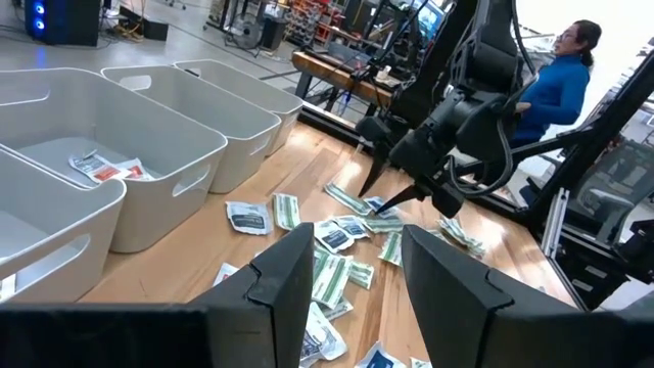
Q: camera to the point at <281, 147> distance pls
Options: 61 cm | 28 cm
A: 61 cm
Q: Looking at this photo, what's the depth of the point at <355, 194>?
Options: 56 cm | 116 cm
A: 56 cm
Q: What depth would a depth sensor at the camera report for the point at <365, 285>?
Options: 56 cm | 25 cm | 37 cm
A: 37 cm
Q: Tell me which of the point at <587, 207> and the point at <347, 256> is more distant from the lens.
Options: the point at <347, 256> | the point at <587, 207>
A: the point at <587, 207>
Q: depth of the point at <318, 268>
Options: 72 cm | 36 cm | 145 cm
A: 36 cm
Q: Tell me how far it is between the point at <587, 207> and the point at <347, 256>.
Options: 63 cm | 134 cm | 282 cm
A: 134 cm
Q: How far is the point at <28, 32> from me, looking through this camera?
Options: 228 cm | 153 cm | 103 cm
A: 228 cm
